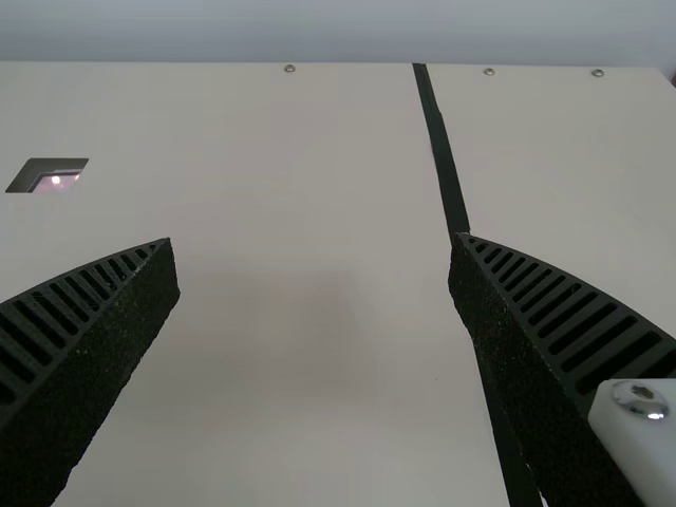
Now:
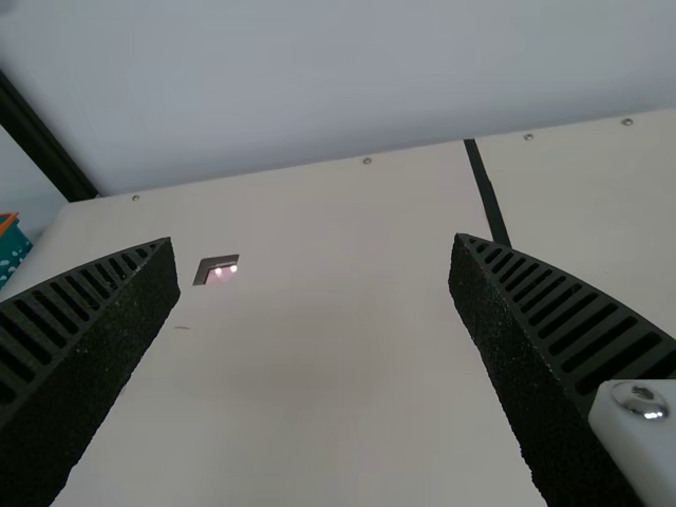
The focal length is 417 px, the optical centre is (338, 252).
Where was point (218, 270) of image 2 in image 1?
[55, 179]
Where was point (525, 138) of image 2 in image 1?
[485, 73]
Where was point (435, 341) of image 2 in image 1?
[350, 302]
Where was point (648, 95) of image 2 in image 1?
[618, 52]
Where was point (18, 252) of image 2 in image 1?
out of view
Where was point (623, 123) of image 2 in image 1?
[593, 74]
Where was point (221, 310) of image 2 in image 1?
[43, 231]
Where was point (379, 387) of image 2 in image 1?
[261, 361]
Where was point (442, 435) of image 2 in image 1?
[344, 439]
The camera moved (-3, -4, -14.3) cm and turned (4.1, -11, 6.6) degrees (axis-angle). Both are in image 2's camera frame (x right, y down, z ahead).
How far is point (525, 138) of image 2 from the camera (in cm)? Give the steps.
Match in image 1: (485, 73)
Lens distortion: small
With the camera's turn undone = (485, 73) rotated by (-4.1, 11, -6.6) degrees = (554, 73)
Disparity in y = 73 - 138 = -65 px
Pixels from centre = 73 - 252 = -179 px
Depth = (focal length * move down - pixels from centre * move ahead) / disparity = (417 * (-4) - (-179) * (-14.3)) / (-65) = (-1668 - 2559.7) / (-65) = -4227.7 / (-65) = 65.0 cm
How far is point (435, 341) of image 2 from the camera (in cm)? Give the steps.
Match in image 1: (350, 302)
Lens distortion: small
With the camera's turn undone = (350, 302) rotated by (-4.1, 11, -6.6) degrees = (440, 328)
Disparity in y = 328 - 341 = -13 px
Pixels from centre = 328 - 252 = 76 px
Depth = (focal length * move down - pixels from centre * move ahead) / disparity = (417 * (-4) - 76 * (-14.3)) / (-13) = (-1668 - (-1086.8)) / (-13) = -581.2 / (-13) = 44.7 cm
